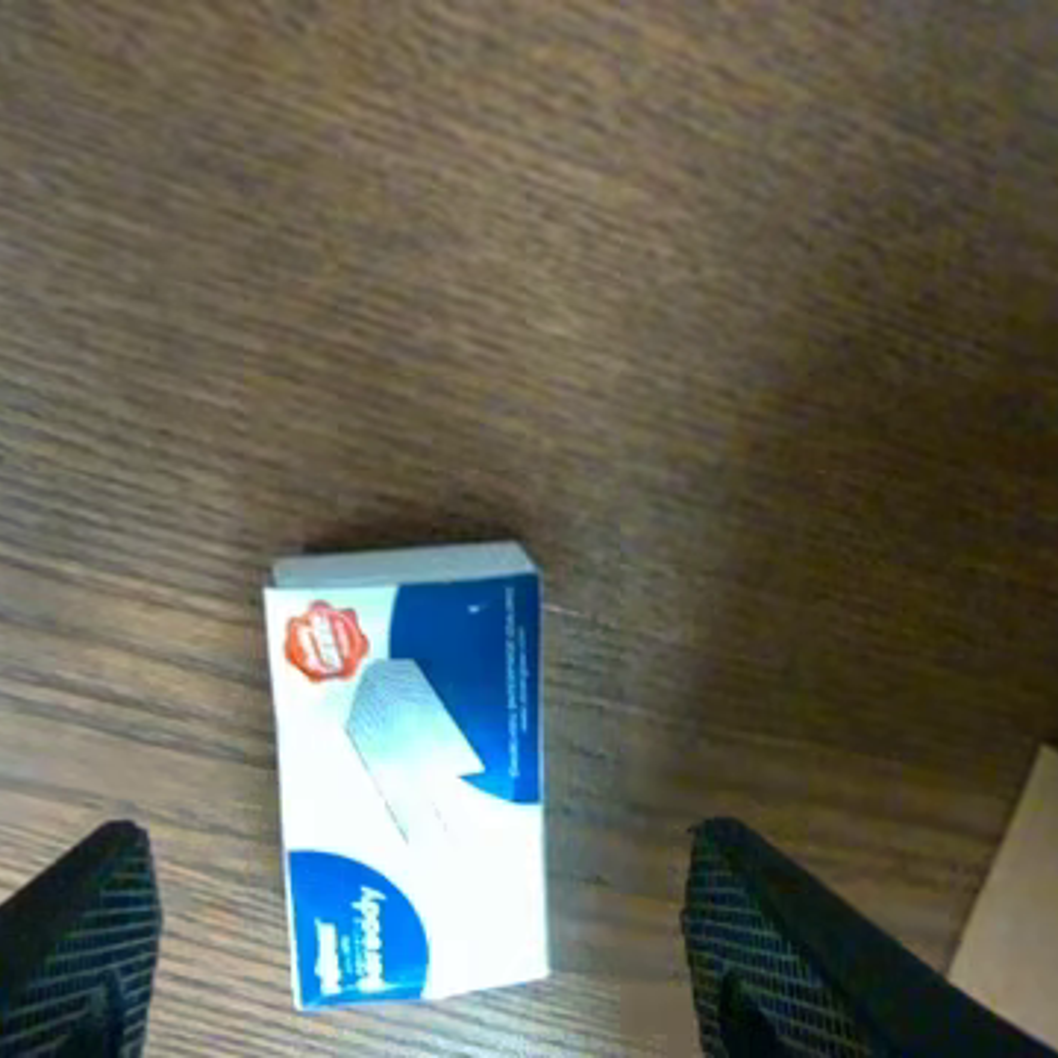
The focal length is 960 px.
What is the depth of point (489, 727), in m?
0.108
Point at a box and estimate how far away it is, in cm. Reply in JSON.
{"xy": [404, 627], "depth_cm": 10.5}
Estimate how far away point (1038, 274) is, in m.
0.125
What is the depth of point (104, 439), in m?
0.115
